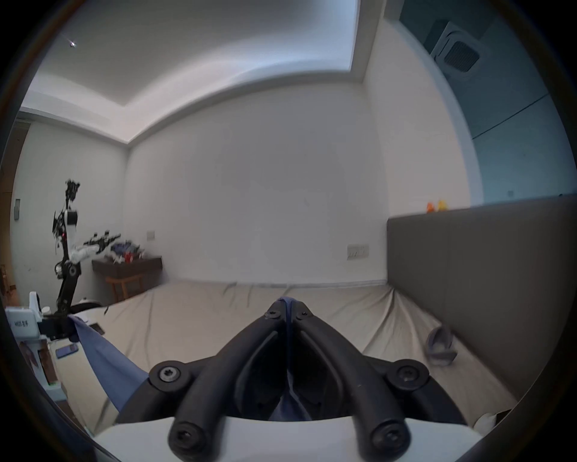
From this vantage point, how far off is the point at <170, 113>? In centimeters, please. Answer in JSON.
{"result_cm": 136}
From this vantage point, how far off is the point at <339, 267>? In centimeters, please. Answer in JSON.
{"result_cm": 129}
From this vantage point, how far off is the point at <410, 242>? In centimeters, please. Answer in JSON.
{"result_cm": 83}
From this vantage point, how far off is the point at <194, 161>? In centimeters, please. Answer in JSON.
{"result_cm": 147}
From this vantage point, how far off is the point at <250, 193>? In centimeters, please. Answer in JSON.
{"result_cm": 139}
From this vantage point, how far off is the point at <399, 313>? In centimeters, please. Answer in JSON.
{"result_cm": 69}
